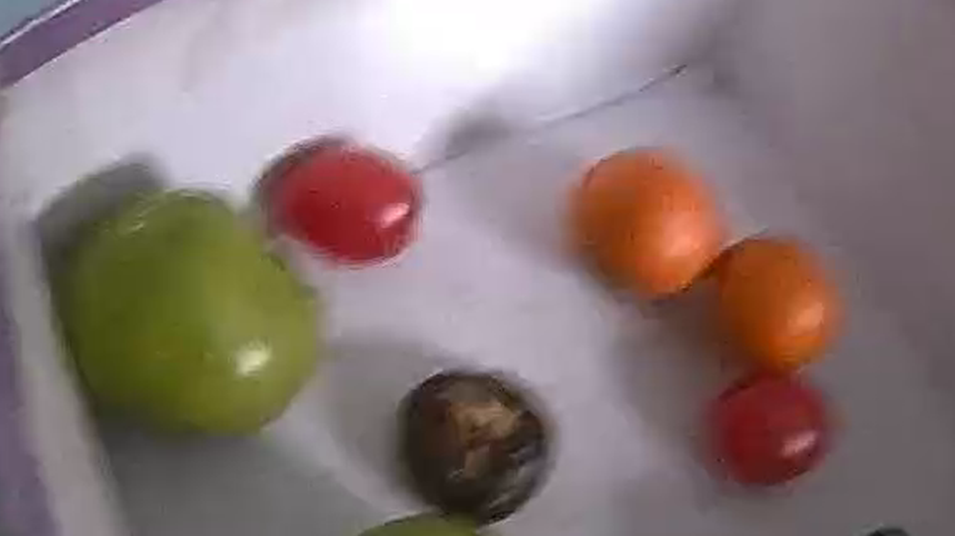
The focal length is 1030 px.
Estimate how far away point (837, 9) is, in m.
0.293
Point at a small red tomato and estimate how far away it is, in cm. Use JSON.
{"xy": [769, 423], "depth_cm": 28.6}
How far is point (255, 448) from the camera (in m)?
0.292
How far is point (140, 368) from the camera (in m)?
0.242
